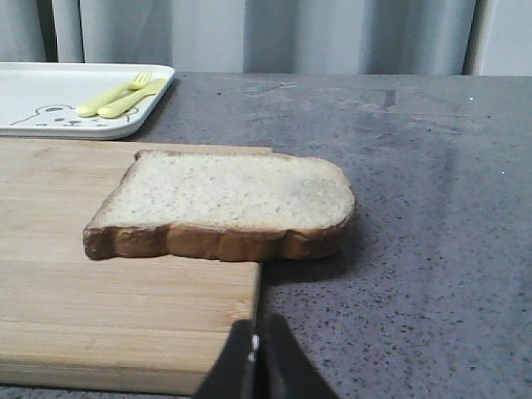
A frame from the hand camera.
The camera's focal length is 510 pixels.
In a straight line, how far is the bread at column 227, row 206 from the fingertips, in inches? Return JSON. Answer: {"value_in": 6.2}
